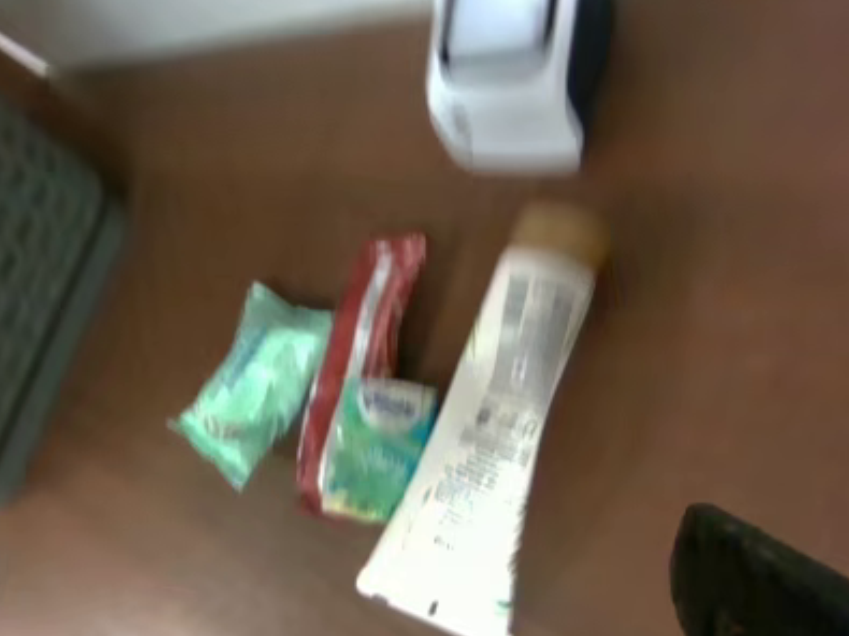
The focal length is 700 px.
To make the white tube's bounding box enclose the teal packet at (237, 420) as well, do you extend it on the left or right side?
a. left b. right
a.
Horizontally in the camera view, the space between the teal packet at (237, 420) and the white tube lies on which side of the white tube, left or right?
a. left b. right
a.
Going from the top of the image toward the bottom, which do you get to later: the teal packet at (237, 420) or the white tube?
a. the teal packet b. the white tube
b.
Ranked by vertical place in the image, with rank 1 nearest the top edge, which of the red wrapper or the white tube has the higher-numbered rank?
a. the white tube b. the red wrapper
a.
